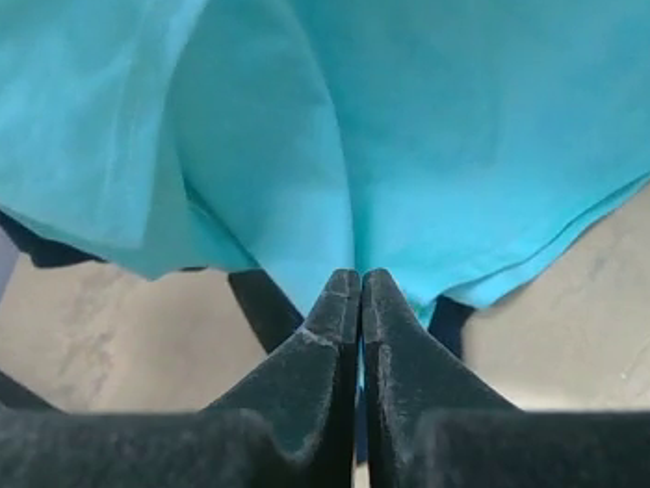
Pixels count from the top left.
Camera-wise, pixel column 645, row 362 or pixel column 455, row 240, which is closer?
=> Pixel column 645, row 362
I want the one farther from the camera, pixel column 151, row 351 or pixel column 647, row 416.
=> Pixel column 151, row 351
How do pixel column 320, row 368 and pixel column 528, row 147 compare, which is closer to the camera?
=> Pixel column 320, row 368
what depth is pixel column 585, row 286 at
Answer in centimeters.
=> 41.1 cm
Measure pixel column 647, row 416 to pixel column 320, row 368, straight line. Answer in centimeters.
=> 6.1 cm
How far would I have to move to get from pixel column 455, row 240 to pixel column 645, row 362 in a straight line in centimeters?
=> 12.5 cm
